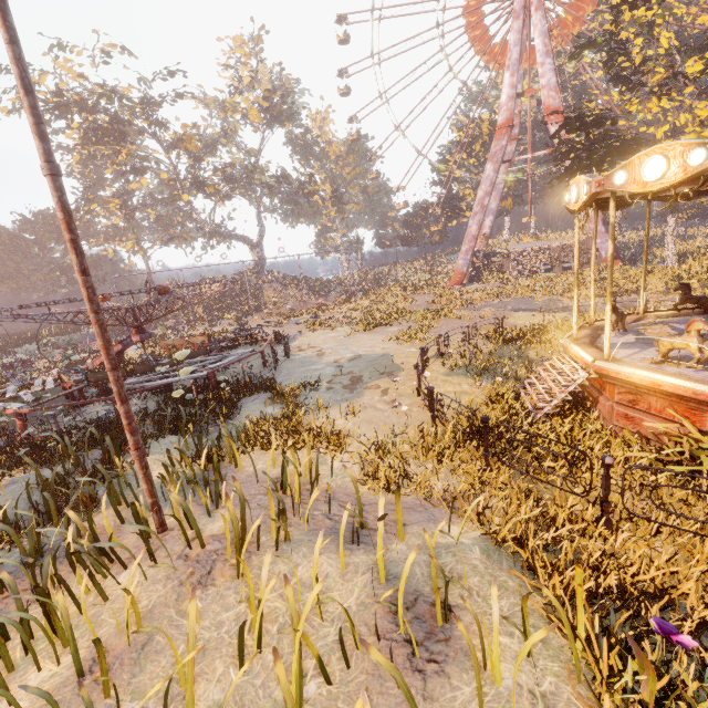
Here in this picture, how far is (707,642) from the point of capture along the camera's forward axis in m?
3.76

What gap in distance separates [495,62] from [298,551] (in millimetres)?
47908

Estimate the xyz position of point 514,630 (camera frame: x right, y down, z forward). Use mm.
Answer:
(1599, 2741, 3516)

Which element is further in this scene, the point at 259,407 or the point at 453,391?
the point at 259,407

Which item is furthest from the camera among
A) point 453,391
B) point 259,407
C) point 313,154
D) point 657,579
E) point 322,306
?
point 313,154

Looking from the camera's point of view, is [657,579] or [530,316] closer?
[657,579]

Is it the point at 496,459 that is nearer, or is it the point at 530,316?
the point at 496,459

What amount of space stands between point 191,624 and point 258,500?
346 centimetres

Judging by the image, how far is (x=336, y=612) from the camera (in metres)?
4.00

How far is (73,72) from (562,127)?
126 feet

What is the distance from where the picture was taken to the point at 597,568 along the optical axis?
448 cm

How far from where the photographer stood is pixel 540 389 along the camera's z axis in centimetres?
862

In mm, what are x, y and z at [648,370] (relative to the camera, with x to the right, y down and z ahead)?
(5605, 305, 6730)

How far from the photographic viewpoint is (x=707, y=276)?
22234 millimetres

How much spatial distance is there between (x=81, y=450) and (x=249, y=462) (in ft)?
21.1

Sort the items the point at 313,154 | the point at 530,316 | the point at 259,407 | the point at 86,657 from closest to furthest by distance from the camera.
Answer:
the point at 86,657
the point at 259,407
the point at 530,316
the point at 313,154

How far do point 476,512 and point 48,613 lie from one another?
18.0ft

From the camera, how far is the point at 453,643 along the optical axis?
3434mm

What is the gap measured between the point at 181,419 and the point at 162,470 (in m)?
3.31

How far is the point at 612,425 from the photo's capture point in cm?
773

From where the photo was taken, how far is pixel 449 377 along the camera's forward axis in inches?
466

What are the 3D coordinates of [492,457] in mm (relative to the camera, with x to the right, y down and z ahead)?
(2667, 1987, 6801)

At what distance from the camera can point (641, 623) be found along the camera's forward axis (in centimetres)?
360
